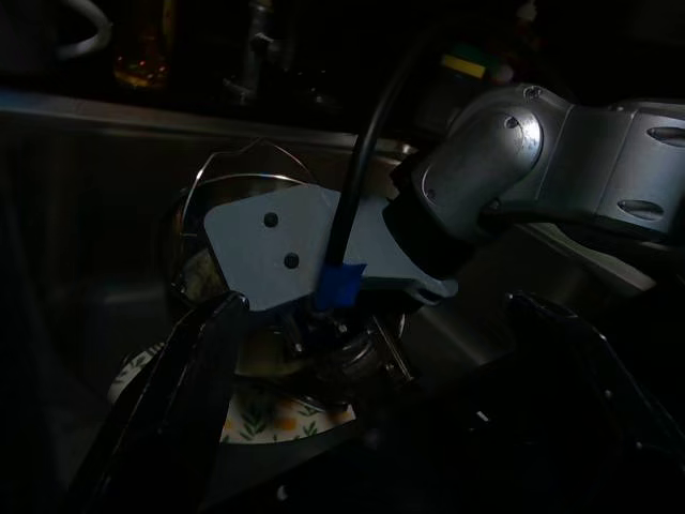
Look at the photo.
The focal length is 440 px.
Query: Estimate the camera's range to pixel (131, 56).
A. 0.407 m
B. 0.645 m
Result: A
Query: Seen from the camera, which is farther off, pixel (401, 276) or pixel (34, 160)?
A. pixel (401, 276)
B. pixel (34, 160)
Result: B
Query: Pixel (237, 227): less than 0.08 m from camera?
A. Yes
B. No
Result: B
Query: Straight-line distance, pixel (605, 136) to pixel (131, 56)?
A. 0.190 m
B. 0.416 m
Result: B
